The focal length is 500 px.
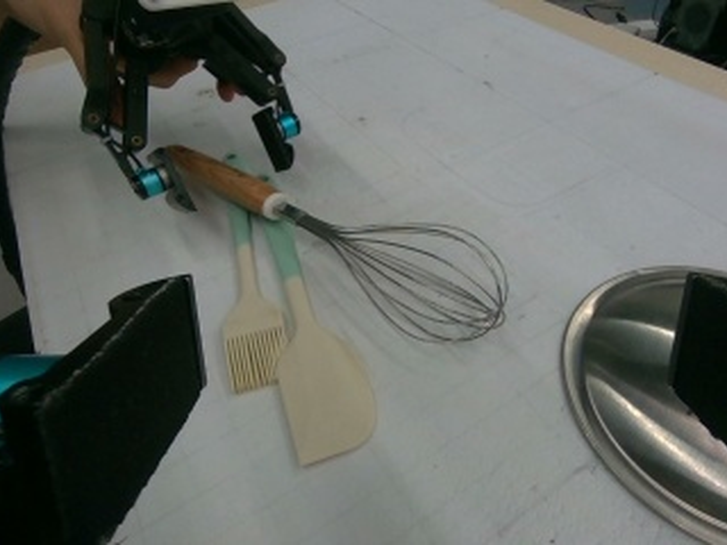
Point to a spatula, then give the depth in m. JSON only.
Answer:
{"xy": [321, 391], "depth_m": 0.235}

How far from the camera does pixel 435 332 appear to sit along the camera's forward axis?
254 mm

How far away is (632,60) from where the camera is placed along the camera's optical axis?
0.449 metres

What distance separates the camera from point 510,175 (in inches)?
13.26

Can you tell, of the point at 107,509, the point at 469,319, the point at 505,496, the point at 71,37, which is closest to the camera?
the point at 107,509

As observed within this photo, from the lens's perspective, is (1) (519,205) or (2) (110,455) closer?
(2) (110,455)

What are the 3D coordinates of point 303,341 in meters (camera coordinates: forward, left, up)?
(0.255, 0.031, -0.036)

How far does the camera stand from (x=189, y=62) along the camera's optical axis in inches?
11.75

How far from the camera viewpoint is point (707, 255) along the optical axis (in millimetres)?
273

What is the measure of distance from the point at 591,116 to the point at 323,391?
30.2cm

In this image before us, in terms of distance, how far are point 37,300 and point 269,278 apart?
0.447 ft

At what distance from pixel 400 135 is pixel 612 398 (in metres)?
0.246

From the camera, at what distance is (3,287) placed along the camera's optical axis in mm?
1208

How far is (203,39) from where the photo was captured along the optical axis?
0.928 feet

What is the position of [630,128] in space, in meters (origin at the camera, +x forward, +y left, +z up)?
(0.364, -0.202, 0.109)

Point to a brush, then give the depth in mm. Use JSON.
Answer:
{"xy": [251, 330], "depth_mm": 257}

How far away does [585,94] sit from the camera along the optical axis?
0.401 meters

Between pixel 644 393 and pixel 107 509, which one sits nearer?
pixel 107 509

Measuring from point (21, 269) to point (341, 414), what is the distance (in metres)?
0.232
